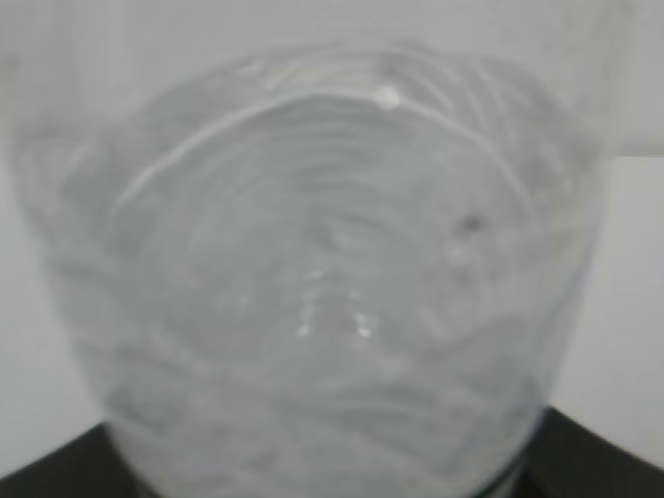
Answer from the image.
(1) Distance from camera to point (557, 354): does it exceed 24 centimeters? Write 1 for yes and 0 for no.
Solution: 0
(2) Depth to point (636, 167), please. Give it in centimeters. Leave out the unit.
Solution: 27.5
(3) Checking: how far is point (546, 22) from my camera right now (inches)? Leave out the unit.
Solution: 11.3
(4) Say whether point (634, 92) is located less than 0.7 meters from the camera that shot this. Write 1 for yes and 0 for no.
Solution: 1
